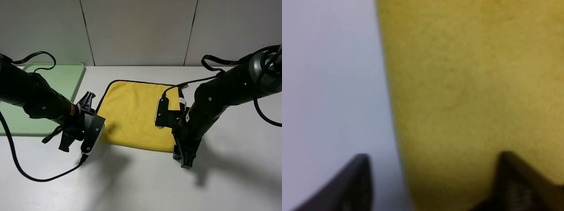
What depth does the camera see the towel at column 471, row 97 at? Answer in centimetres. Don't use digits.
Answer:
ten centimetres
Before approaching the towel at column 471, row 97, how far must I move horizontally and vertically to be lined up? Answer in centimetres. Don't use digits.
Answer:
one centimetre right; four centimetres up
